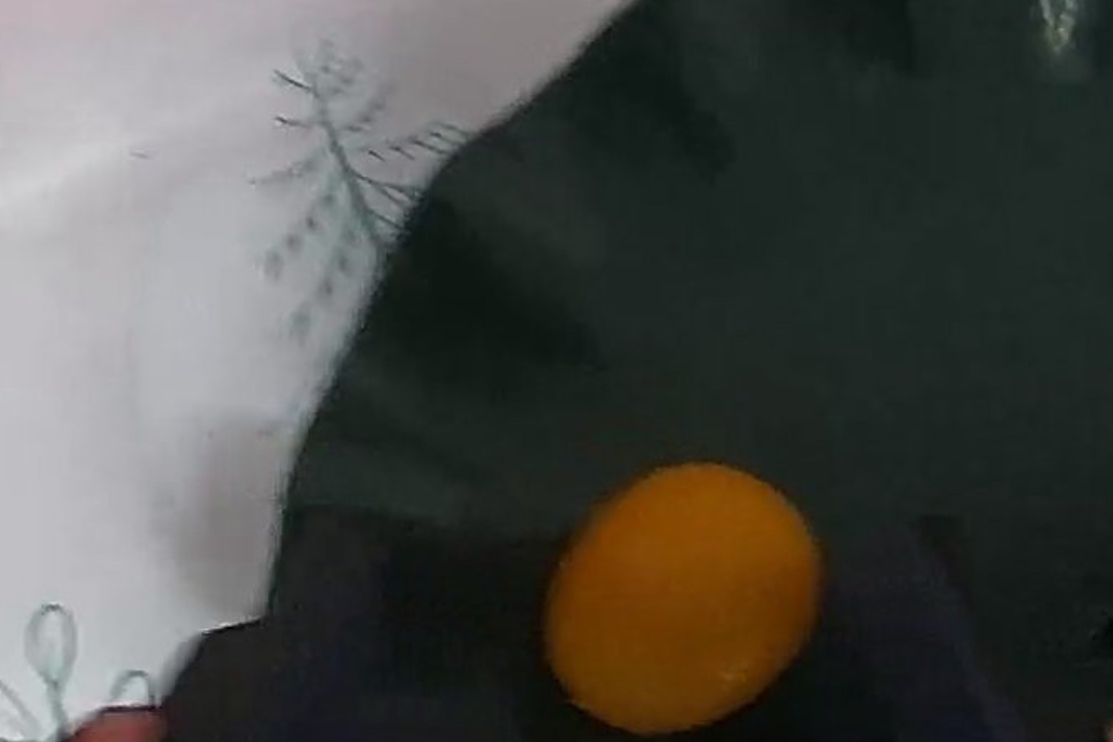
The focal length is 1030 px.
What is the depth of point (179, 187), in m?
0.167
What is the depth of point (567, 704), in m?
0.130
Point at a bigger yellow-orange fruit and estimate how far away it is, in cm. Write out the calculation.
Position in the image: (688, 589)
Edges: (577, 704), (784, 496)
Size in the image = sqrt((784 - 577)**2 + (704 - 496)**2) = 293 px
Actual size ~ 3.7 cm
Distance = focal length * actual size / size in the image = 1030 * 3.7 / 293 = 13.0 cm
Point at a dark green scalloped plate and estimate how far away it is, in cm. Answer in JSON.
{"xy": [910, 220], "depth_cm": 16.2}
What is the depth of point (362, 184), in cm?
17.0
